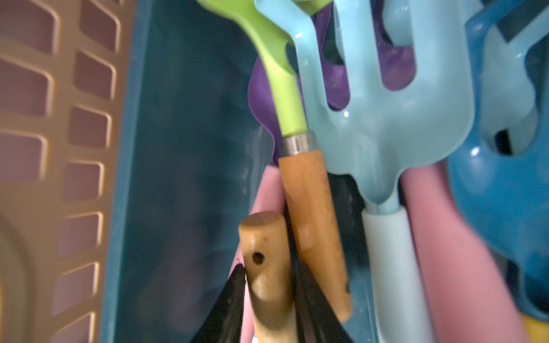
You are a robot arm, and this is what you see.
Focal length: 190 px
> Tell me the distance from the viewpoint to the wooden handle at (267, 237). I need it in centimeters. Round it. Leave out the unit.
8
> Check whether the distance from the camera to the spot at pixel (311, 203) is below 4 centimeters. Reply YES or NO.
NO
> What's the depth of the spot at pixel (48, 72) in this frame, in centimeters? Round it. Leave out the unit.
7
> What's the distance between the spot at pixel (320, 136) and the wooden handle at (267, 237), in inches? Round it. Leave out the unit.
2
